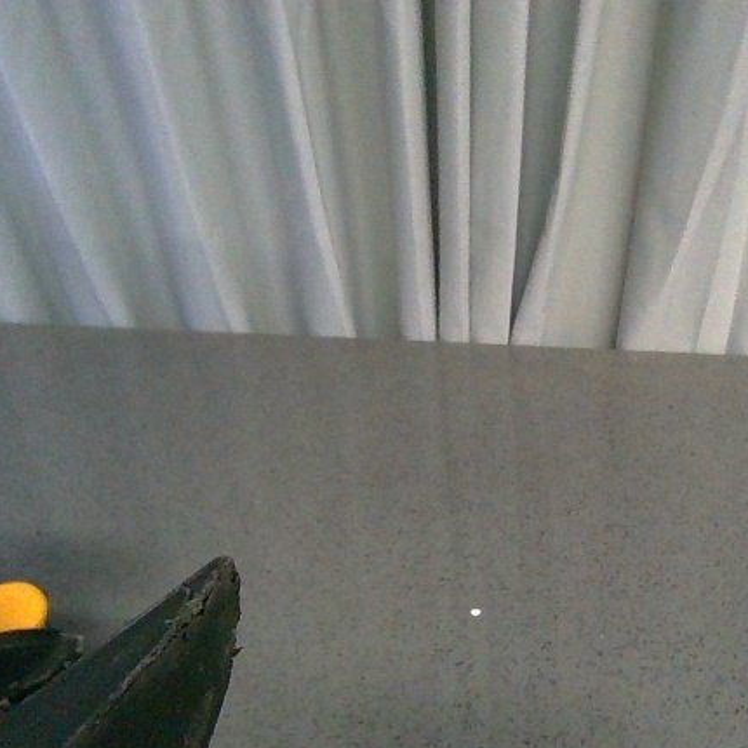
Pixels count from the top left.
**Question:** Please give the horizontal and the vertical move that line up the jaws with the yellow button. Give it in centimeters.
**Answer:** Left 21.9 cm and down 15.9 cm

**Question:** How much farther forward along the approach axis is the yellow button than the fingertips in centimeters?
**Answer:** 15.3 cm

